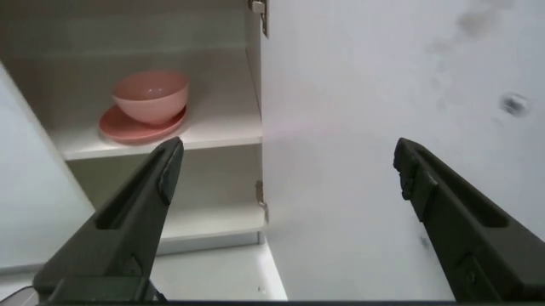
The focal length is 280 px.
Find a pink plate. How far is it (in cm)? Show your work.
Location: (122, 128)
Opposite edges: (100, 124), (179, 126)
Span in pixels = √((179 - 100)² + (126 - 124)²) = 79 px
Physical span ≈ 14.8 cm
Depth = focal length × physical span / span in pixels = 280 × 14.8 / 79 = 52.5 cm
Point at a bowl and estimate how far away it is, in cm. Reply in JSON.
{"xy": [150, 93], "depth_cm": 56.6}
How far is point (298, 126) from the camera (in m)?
0.34
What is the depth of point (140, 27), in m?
0.78
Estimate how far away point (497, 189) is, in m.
0.13
